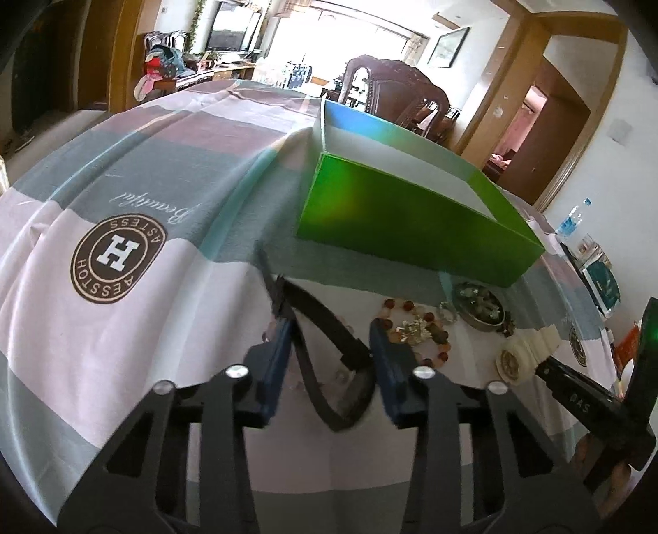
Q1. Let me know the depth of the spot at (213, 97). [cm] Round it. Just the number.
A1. 39

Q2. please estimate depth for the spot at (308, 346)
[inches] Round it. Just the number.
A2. 5

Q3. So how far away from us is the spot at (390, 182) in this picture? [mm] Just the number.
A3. 160

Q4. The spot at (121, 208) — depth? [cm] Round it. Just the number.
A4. 15

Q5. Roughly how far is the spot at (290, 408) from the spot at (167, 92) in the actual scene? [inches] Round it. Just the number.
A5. 123

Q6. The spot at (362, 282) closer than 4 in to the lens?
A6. no

